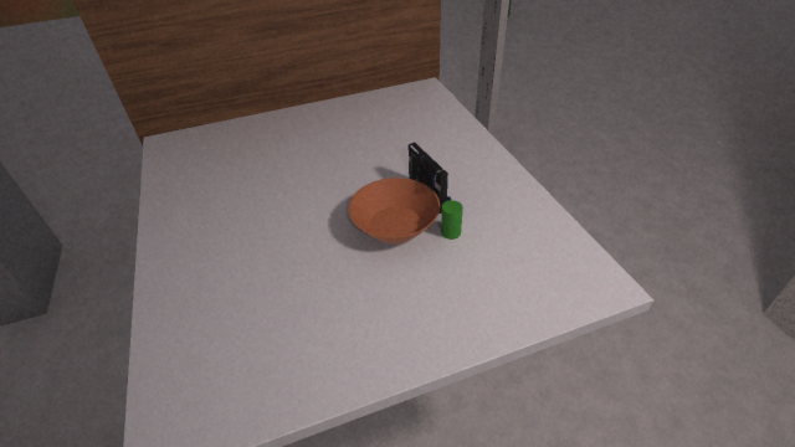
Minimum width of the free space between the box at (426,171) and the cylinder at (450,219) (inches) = 1.4
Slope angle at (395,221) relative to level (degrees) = 0
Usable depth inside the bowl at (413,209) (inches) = 1.8
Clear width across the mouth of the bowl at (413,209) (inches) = 6.3
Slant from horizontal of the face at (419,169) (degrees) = 90
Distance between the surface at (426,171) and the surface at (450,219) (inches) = 4.7
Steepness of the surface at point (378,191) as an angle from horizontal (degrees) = 56
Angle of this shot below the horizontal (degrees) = 43
